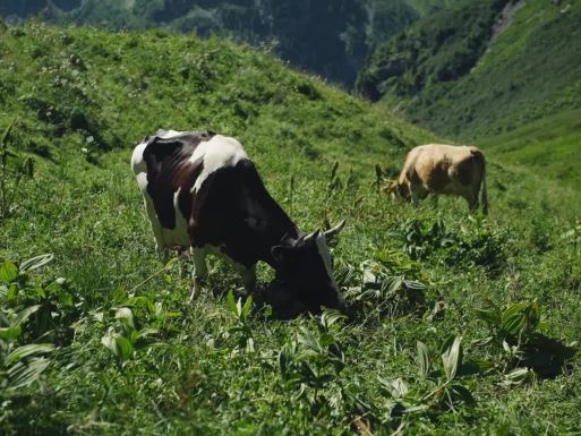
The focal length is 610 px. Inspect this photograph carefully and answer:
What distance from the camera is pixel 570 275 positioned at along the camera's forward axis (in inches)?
358

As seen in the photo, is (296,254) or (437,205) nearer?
(296,254)

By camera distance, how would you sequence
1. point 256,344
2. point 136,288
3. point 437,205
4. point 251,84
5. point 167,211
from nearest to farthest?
point 256,344 → point 136,288 → point 167,211 → point 437,205 → point 251,84

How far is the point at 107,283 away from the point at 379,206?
7209mm

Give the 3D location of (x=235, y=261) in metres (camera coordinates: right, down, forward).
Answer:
(-0.63, 0.49, 6.99)

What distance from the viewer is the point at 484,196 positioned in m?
15.1

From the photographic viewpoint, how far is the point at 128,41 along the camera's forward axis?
64.7 ft

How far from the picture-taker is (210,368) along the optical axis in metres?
4.51

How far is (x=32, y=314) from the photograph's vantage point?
469 cm

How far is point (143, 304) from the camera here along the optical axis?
5110 millimetres

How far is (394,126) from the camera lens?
2277cm

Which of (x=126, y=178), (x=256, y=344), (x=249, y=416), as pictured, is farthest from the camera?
(x=126, y=178)

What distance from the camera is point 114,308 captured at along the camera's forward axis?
4.76m

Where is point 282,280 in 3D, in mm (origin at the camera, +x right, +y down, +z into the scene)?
(-87, 676, 6668)

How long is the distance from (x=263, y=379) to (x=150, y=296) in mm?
1242

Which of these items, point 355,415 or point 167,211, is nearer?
point 355,415

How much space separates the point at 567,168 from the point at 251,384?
67.7 metres

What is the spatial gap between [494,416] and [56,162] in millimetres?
10350

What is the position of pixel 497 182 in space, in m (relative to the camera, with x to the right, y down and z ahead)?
(6.95, -1.18, 20.76)

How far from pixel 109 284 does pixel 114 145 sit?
349 inches

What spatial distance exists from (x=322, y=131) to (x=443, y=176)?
182 inches

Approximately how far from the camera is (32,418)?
3569mm

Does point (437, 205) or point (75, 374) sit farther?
point (437, 205)
